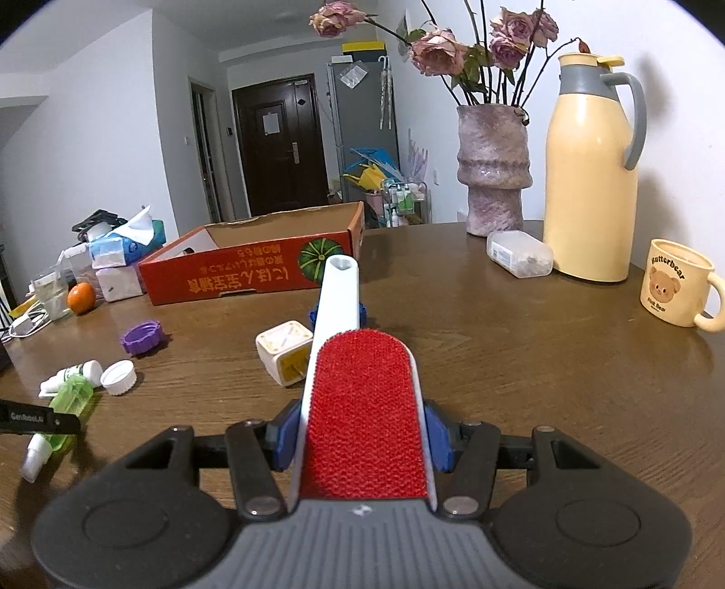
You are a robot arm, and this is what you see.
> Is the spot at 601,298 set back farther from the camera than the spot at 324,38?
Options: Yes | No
No
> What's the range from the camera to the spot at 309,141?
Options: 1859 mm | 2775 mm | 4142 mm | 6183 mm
4142 mm
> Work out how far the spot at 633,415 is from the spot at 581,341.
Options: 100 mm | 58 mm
100 mm
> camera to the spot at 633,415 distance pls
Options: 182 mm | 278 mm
182 mm
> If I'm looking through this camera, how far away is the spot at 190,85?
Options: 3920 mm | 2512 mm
2512 mm
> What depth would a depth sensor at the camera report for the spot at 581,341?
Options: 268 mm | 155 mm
268 mm
